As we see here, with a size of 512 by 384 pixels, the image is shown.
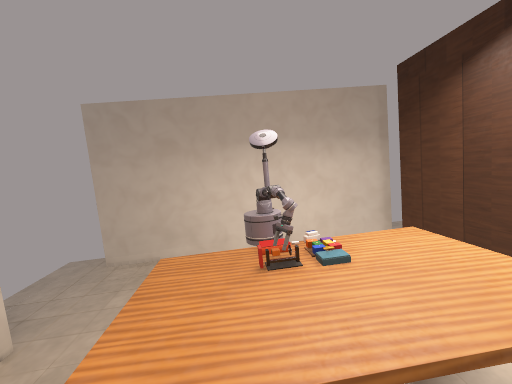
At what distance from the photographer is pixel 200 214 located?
13.186 ft

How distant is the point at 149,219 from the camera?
12.910ft

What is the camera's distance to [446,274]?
3.989 feet

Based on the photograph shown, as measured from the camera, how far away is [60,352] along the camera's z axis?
2.021 m

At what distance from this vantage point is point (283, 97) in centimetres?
399.8

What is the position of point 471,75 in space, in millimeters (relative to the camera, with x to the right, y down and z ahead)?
(2277, -1231, 2540)

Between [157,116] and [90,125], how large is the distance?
1.014 meters

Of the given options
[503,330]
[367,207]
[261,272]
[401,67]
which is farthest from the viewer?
[367,207]

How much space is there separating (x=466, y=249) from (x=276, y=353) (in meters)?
1.426

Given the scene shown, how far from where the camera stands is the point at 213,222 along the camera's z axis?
405.5 centimetres

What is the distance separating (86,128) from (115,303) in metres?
2.650

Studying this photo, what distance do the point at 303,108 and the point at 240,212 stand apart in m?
2.053

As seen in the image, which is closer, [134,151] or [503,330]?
[503,330]

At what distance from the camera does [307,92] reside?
158.84 inches

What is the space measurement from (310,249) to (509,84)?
8.045ft

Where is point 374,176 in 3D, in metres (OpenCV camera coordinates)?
(2.119, -0.277, 4.300)

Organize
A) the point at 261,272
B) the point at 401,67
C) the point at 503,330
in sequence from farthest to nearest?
the point at 401,67 > the point at 261,272 > the point at 503,330

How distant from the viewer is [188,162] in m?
3.923

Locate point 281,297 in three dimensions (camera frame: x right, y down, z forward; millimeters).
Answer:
(122, 504, 1148)

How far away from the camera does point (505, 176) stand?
2325 mm

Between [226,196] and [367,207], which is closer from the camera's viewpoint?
[226,196]

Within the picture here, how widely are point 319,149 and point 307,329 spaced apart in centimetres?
358.3

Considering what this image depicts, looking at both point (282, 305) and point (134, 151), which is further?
point (134, 151)
